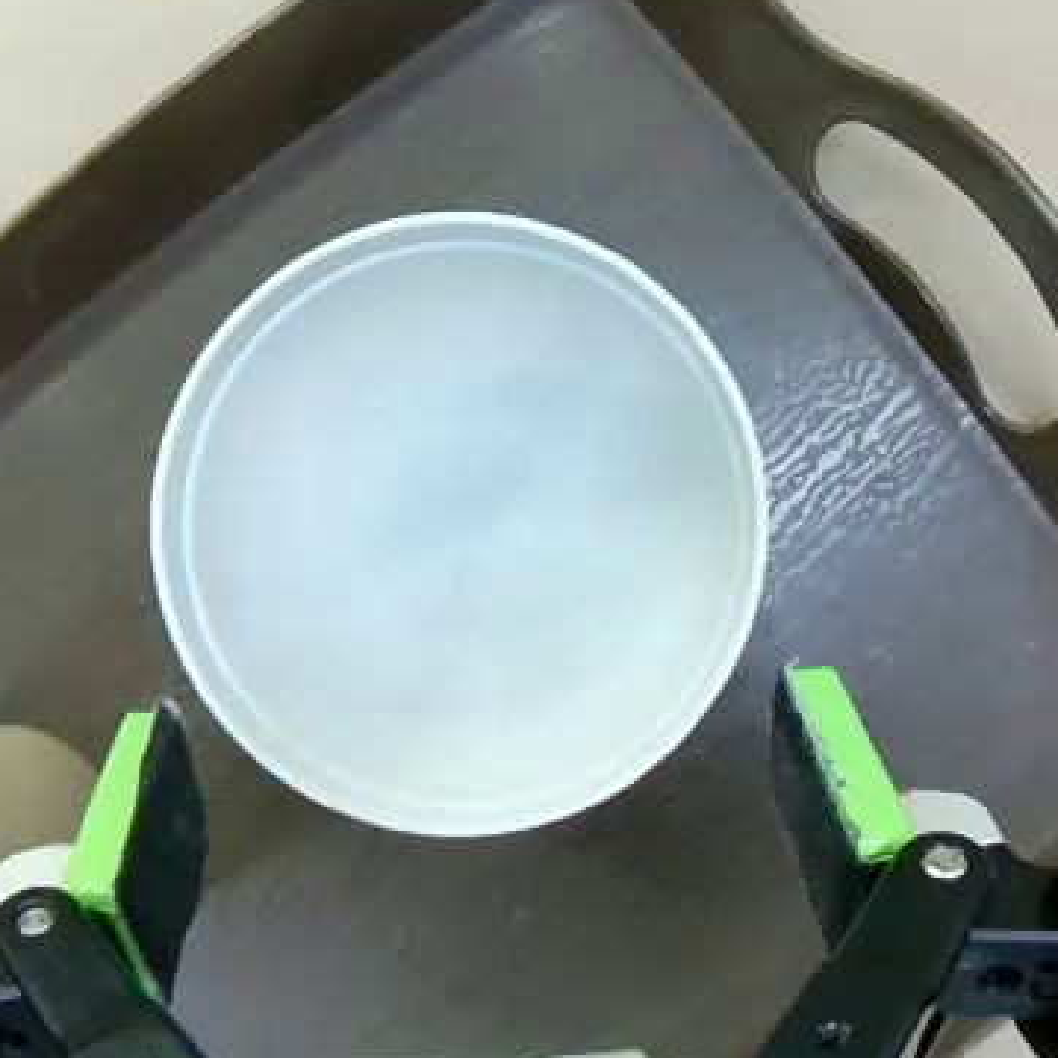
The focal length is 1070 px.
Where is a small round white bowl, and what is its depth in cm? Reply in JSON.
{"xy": [458, 520], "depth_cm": 23.4}
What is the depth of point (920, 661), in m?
0.234
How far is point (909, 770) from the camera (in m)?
0.231
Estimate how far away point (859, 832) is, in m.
0.103
